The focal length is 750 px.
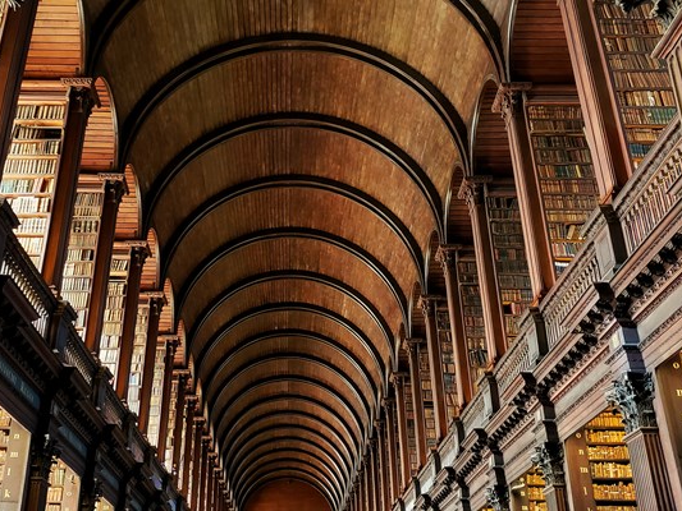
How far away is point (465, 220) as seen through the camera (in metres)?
16.8

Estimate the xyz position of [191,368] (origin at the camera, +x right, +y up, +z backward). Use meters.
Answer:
(-4.90, -3.71, -24.33)

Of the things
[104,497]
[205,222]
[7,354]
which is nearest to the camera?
[7,354]

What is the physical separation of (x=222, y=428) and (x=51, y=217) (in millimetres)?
25835

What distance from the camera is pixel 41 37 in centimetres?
1096

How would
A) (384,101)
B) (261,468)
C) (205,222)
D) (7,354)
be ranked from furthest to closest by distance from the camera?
(261,468) → (205,222) → (384,101) → (7,354)

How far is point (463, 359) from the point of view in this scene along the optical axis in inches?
616

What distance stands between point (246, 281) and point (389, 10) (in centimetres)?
1270

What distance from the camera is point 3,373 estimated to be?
26.3 feet

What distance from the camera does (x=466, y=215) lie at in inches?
658

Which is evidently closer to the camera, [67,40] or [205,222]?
[67,40]

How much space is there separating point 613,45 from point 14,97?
684cm

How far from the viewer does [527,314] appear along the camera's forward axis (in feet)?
34.4

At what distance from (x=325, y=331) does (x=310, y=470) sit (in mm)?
19361

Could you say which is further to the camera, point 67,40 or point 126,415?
point 126,415

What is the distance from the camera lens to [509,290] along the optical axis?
44.5 ft

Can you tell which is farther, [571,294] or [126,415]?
[126,415]

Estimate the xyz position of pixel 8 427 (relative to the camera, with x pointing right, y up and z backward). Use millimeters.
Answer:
(-4278, -2219, -9373)

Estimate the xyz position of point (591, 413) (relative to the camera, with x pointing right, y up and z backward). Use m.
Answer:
(2.82, -1.79, -8.76)

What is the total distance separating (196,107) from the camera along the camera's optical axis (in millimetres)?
15923

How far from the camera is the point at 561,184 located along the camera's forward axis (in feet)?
36.9

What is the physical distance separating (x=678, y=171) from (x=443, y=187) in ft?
33.7

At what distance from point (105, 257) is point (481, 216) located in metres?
6.87
